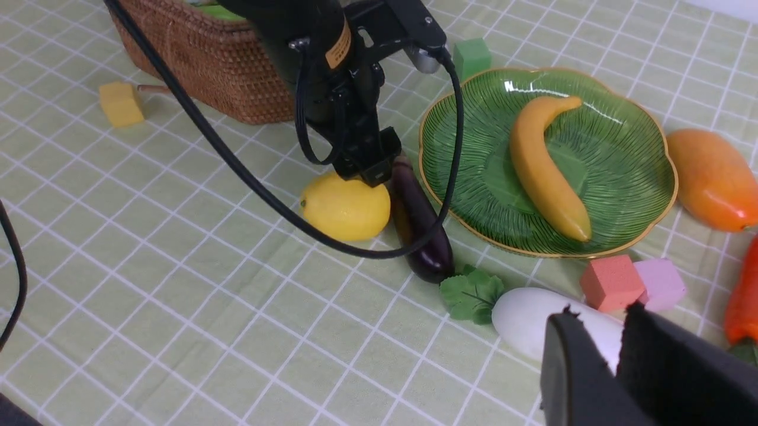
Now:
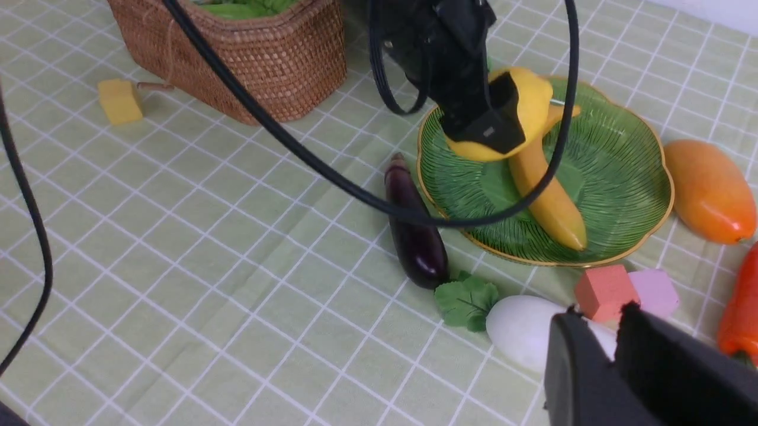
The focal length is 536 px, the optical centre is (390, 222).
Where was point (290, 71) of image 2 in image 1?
hidden
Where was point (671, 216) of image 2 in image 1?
[675, 206]
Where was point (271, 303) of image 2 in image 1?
[277, 301]
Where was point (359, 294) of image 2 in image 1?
[364, 290]
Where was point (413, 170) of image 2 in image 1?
[415, 166]
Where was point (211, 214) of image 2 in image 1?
[215, 214]
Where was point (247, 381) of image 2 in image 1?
[255, 377]
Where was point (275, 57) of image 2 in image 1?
hidden
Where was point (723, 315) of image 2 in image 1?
[729, 302]
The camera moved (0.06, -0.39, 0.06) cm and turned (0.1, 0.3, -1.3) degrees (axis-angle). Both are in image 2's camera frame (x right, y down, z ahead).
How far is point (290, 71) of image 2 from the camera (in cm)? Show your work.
Same point in image 1: hidden, so can't triangulate
Estimated depth ≈ 55.6 cm
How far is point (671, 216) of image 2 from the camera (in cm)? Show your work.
Same point in image 1: (675, 206)
Lens distortion: small
Corrected for the turn = (675, 206) rotated by (-0.1, -0.3, 1.3) degrees = (672, 213)
Shift in y = 213 − 216 = -3 px, too small to triangulate
Estimated depth ≈ 54.2 cm
